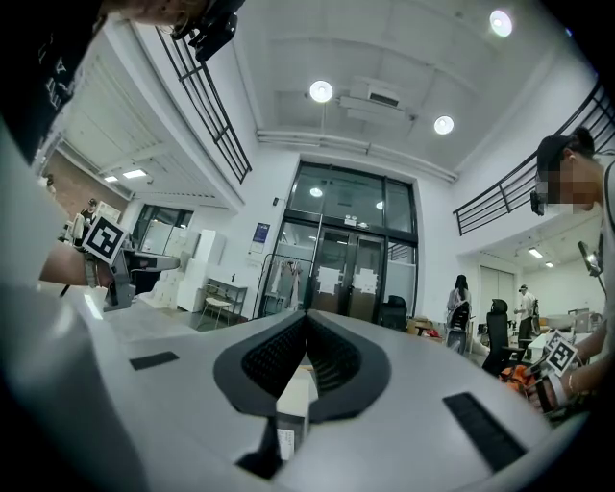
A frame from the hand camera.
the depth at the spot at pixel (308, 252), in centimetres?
320.7 centimetres
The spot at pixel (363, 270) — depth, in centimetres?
305.6 centimetres
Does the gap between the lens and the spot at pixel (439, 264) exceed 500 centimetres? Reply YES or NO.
NO
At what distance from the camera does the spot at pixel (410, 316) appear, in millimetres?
2763 millimetres
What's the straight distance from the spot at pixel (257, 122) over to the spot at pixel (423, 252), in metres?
5.387 metres
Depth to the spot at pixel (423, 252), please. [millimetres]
2899 millimetres
